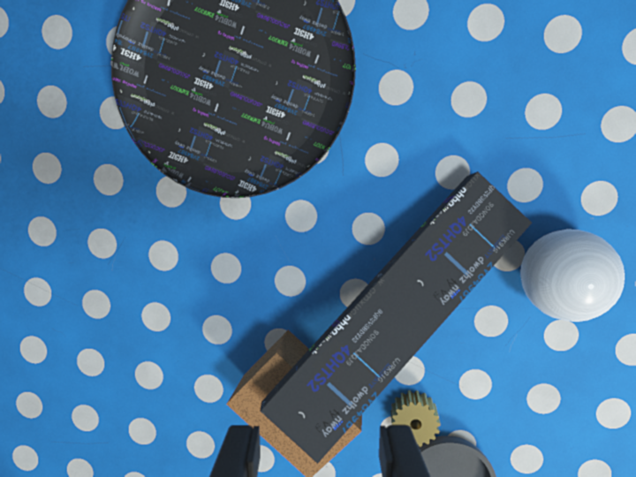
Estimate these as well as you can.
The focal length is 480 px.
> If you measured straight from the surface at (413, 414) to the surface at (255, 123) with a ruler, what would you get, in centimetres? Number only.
27.1
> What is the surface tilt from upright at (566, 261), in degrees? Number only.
52
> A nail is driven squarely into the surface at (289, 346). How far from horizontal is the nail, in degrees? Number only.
0
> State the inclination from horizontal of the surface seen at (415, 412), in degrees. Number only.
0
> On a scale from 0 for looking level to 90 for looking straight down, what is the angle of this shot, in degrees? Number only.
79
